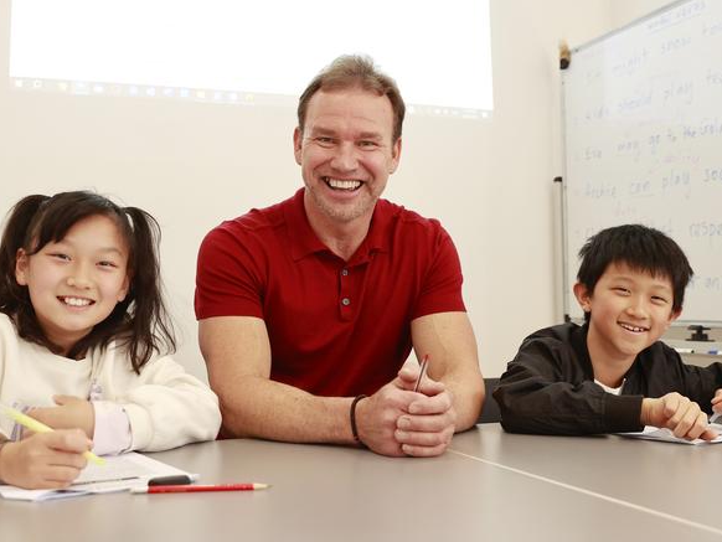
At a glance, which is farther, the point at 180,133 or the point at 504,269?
the point at 504,269

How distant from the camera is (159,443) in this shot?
123 cm

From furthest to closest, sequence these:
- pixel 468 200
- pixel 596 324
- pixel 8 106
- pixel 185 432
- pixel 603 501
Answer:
pixel 468 200 > pixel 8 106 > pixel 596 324 > pixel 185 432 > pixel 603 501

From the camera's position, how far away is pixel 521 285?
138 inches

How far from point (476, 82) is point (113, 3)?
1459 mm

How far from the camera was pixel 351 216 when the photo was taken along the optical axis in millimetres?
1796

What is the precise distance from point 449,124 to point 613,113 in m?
0.64

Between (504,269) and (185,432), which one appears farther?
(504,269)

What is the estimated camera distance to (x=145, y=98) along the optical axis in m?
2.89

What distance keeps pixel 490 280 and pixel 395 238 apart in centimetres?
165

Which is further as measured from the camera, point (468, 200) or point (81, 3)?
point (468, 200)

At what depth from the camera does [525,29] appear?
3.55m

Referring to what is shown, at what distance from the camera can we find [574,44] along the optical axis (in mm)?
3626

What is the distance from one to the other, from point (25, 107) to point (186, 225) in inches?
25.4

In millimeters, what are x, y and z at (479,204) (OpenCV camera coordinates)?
(485, -274, 3439)

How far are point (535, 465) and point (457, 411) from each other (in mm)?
354

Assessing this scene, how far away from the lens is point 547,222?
11.7 ft

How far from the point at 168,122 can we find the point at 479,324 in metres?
1.45

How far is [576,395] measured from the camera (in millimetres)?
1395

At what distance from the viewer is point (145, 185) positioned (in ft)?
9.51

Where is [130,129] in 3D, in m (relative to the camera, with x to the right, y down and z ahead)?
(-0.79, -0.48, 2.88)

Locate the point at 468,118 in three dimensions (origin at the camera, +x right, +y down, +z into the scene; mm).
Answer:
(437, -621, 3419)

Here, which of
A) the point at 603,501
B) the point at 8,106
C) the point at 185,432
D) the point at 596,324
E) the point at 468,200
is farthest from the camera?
the point at 468,200
